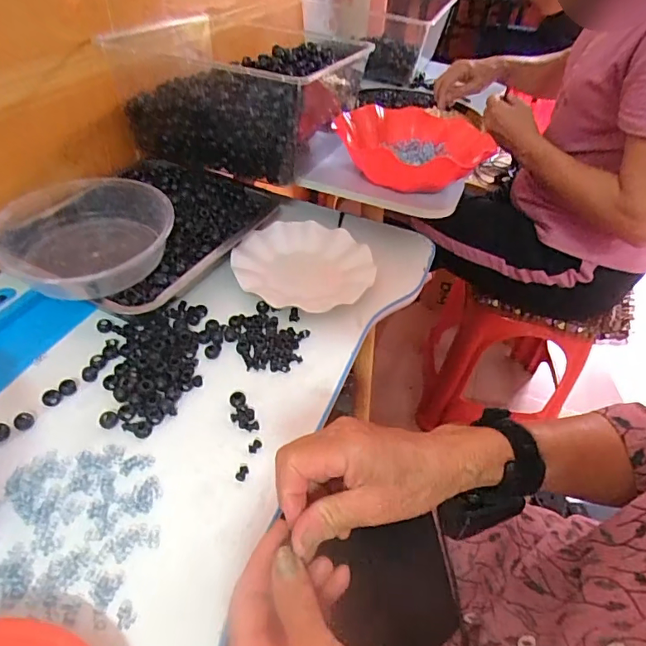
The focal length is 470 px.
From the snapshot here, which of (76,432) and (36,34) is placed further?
(36,34)

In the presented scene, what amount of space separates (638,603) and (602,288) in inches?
26.80

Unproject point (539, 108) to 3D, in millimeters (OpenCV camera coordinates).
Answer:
(482, -476, 1046)

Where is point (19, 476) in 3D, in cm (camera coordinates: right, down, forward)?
(-25.4, 12.8, 39.3)

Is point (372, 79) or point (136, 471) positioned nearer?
point (136, 471)

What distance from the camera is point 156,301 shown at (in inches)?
19.63

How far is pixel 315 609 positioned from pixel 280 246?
18.43 inches

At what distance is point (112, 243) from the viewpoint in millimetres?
551

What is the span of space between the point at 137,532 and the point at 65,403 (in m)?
0.155

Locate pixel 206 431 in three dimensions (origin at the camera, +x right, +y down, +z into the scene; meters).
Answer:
(-0.110, 0.103, 0.443)

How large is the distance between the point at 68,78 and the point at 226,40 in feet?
1.122

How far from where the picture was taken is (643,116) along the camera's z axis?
0.605m

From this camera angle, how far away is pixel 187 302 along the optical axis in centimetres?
56.2

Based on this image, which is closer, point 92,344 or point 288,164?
point 92,344

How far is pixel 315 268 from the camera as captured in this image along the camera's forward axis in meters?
0.628

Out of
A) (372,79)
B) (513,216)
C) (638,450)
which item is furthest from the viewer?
(372,79)

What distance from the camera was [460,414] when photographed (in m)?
1.134

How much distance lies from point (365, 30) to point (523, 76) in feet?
1.198

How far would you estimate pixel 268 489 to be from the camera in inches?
16.04

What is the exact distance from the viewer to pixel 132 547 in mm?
362

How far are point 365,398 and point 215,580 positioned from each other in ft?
2.029

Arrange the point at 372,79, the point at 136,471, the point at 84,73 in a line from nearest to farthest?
the point at 136,471
the point at 84,73
the point at 372,79

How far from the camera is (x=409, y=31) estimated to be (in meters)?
1.086
